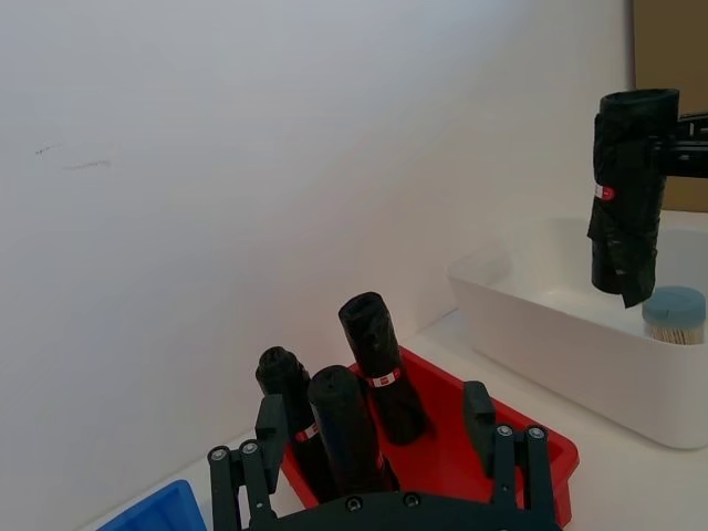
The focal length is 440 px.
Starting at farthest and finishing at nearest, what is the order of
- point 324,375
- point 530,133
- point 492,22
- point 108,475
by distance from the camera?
point 530,133 → point 492,22 → point 108,475 → point 324,375

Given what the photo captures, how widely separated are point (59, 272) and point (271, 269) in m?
0.209

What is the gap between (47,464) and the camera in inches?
16.99

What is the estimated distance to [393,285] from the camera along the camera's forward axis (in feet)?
1.951

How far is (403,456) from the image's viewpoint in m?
0.428

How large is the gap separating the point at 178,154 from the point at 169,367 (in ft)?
0.752

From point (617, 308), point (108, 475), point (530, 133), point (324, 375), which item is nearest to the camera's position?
point (324, 375)

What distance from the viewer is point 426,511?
0.117 meters

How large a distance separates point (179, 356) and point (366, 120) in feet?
1.151

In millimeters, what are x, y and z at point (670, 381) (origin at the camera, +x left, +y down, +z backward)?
(-233, 90, -320)

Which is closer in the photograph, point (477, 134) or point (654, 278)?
point (654, 278)

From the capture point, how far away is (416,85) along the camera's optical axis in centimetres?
55.8

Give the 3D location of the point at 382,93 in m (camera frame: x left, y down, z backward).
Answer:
(-0.032, -0.204, -0.537)

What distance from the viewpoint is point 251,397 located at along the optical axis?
1.732 feet

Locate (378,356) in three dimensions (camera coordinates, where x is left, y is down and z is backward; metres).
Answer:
(-0.020, 0.088, -0.392)

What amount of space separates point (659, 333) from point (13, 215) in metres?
0.600

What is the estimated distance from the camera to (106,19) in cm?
39.6

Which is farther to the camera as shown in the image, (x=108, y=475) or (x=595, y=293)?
(x=595, y=293)

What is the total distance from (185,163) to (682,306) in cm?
49.6

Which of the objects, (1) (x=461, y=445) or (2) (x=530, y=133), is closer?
(1) (x=461, y=445)

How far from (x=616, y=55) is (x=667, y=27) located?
7.3cm

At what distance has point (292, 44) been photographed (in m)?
0.478

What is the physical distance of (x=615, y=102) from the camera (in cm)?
30.4
